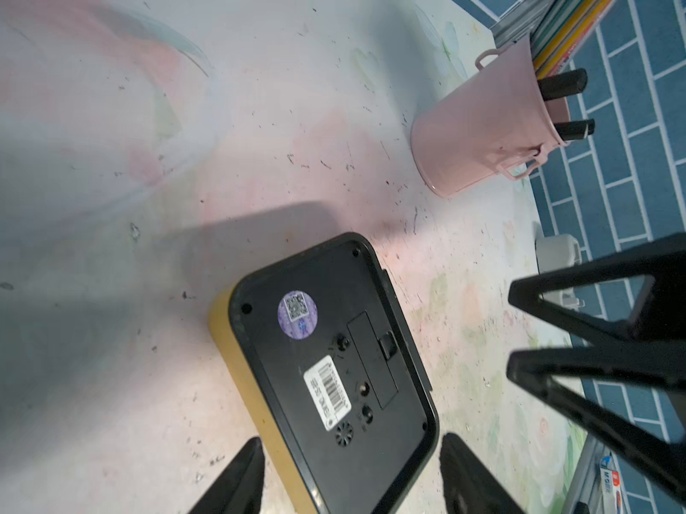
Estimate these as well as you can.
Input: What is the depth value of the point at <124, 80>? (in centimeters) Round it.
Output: 15 cm
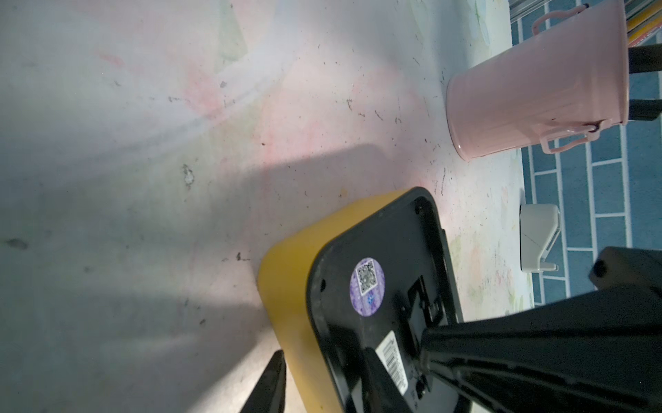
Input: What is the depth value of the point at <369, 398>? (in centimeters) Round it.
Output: 8 cm
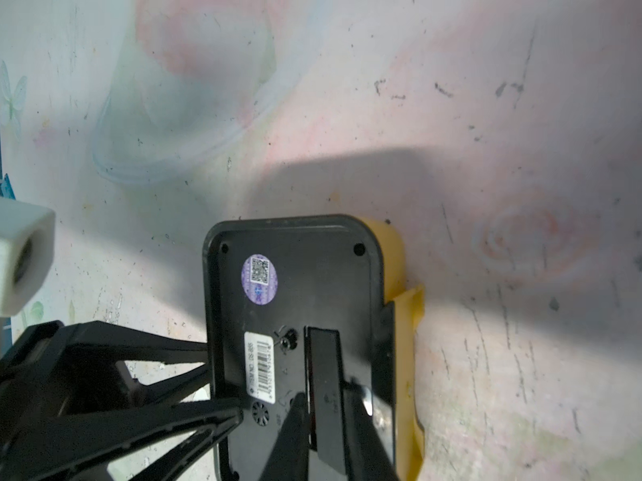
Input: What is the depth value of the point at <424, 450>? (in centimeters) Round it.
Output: 13 cm
